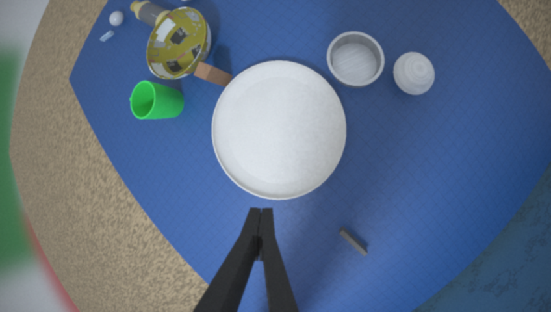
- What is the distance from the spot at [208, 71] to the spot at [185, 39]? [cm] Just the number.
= 17.2
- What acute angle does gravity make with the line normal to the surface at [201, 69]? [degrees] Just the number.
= 0
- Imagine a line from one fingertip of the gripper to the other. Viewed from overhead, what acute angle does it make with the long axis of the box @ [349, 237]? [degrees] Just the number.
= 41
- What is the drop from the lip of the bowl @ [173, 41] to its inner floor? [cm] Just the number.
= 6.3
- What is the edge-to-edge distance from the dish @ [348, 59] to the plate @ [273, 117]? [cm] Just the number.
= 1.4
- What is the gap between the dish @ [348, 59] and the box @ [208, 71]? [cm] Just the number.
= 17.5
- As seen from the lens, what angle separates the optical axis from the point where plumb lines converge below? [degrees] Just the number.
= 17
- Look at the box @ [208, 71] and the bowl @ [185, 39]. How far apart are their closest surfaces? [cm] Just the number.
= 1.9
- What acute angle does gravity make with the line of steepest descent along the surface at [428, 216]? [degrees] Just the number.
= 90
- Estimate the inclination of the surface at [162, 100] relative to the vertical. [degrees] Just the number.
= 2
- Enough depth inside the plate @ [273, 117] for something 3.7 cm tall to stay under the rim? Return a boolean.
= False
